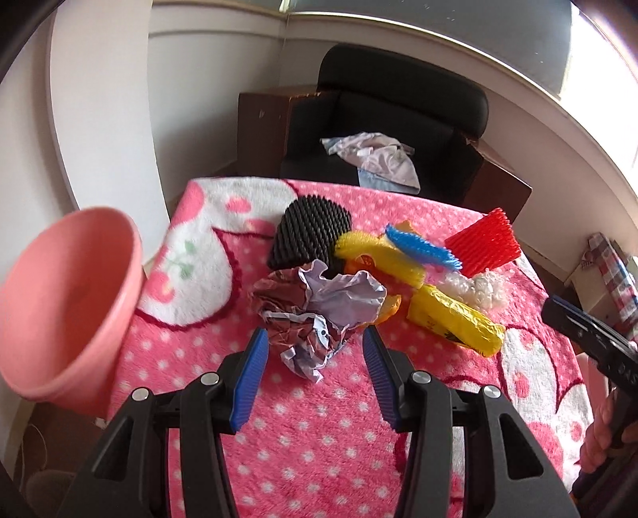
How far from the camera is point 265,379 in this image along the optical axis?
15.3cm

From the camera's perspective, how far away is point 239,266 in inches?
8.44

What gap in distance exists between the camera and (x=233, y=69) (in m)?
0.83

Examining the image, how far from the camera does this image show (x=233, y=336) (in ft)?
0.56

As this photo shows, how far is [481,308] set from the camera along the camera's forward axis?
0.19m

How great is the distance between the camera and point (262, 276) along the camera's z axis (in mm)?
211

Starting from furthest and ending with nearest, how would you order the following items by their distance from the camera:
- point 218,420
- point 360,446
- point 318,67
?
point 318,67 > point 360,446 > point 218,420

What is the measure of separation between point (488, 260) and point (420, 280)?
0.13m

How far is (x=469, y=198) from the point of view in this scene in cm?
56.8

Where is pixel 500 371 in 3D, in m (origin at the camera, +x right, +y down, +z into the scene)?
(0.178, 0.098, 0.175)

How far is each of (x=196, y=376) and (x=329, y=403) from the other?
9.3 centimetres

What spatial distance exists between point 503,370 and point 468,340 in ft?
0.23

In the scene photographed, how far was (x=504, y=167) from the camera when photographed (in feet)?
1.64

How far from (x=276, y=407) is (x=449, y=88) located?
4.097 feet

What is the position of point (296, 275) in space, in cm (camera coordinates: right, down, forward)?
(-1.5, 0.3, 16.9)

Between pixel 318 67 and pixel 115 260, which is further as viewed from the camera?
pixel 318 67

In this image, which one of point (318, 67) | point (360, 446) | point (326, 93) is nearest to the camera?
point (360, 446)

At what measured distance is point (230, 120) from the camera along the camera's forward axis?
3.426 ft

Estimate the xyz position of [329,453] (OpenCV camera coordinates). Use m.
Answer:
(0.007, 0.116, 0.124)

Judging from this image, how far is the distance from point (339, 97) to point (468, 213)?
89.0cm

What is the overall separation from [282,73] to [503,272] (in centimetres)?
156.0

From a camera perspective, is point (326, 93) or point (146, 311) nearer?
point (146, 311)

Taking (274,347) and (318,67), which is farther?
(318,67)
